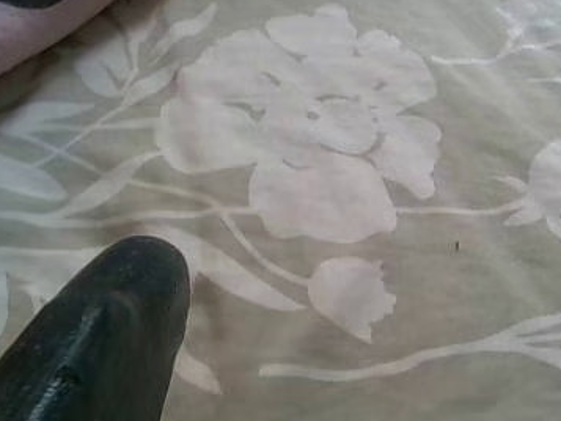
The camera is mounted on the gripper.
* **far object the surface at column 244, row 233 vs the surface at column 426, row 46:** The surface at column 426, row 46.
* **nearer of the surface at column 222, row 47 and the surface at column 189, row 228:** The surface at column 189, row 228.
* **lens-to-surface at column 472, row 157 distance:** 8.0 in.
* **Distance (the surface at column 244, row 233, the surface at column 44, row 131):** 2.8 in.
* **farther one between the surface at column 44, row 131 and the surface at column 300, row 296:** The surface at column 44, row 131.
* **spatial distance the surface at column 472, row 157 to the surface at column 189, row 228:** 3.8 in.
